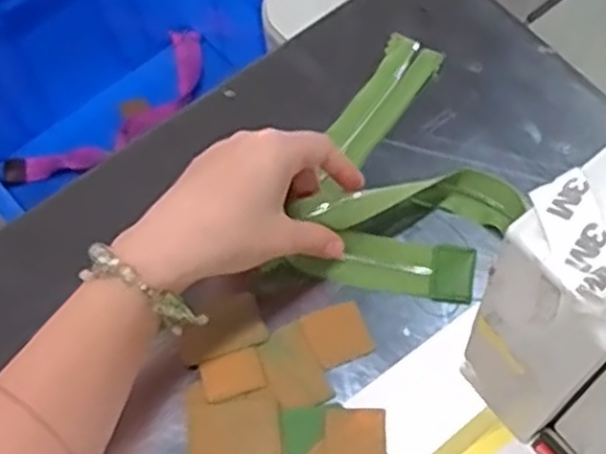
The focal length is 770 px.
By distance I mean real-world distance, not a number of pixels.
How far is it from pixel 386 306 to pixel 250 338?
0.085 metres

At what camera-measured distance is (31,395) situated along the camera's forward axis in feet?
1.299

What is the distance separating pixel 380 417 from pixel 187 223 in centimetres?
15.5

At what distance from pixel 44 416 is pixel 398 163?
10.75 inches

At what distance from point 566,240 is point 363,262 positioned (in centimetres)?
27.0

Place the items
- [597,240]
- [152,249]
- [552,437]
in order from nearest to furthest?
[597,240]
[552,437]
[152,249]

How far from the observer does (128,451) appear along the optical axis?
1.414 ft

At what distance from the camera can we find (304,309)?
47.2 centimetres

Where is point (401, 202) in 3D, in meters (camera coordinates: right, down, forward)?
(0.060, -0.013, 0.464)

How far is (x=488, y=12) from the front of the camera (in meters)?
0.561

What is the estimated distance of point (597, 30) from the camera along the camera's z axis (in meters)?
0.564

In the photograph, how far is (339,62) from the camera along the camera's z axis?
0.548m

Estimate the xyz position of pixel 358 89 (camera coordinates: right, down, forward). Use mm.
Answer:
(39, -91, 540)

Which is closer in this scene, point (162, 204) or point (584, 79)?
point (162, 204)

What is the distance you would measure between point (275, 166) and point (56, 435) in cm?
18.4

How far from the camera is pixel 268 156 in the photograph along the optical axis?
1.361ft

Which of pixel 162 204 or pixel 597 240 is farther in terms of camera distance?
pixel 162 204

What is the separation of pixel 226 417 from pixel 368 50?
0.896 ft

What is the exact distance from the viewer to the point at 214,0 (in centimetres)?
104.3

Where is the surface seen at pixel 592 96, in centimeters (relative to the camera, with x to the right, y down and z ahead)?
(19.8, -8.8, 53.2)

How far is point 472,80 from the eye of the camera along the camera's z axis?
0.542m

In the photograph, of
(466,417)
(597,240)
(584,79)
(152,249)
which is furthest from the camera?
(584,79)
